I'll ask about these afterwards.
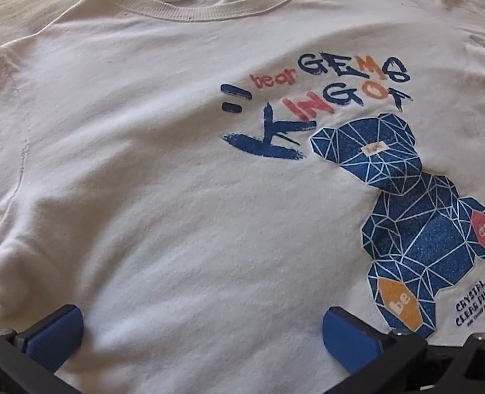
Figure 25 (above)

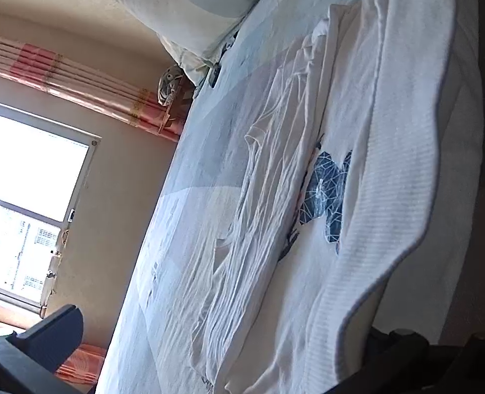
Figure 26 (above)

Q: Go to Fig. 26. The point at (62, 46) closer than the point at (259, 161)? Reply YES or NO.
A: NO.
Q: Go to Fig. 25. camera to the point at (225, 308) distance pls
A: 5.7 inches.
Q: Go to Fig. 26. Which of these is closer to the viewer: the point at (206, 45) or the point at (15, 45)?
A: The point at (206, 45).
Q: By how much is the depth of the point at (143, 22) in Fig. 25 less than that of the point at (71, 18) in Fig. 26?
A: 74.0 inches.
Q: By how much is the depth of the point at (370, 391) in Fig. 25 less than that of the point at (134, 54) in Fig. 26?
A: 94.4 inches.
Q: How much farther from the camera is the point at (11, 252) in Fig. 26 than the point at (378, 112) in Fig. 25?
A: 83.8 inches.
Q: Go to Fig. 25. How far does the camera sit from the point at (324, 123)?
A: 8.0 inches.
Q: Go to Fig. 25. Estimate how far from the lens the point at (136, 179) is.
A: 6.7 inches.
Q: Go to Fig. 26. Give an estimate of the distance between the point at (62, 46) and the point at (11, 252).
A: 61.8 inches.
